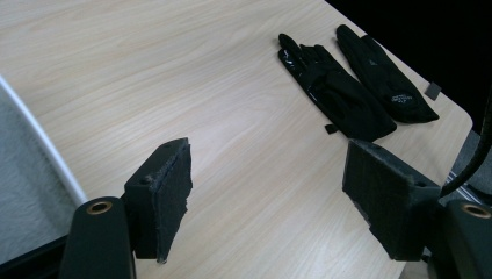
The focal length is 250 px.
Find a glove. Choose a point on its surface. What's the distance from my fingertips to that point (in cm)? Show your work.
Where the fingertips would meet: at (269, 153), depth ≈ 11.2 cm
Glove: at (382, 77), depth ≈ 40.3 cm
Forward = object depth - fingertip depth = 40.3 - 11.2 = 29.1 cm
Right of the fingertips ≈ 21.1 cm
Down from the fingertips ≈ -10.6 cm
Distance = √(forward² + right² + down²) = √(29.1² + 21.1² + (-10.6)²) = 37.5 cm
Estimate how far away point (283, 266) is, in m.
0.237
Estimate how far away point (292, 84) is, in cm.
36.5
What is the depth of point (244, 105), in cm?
32.2
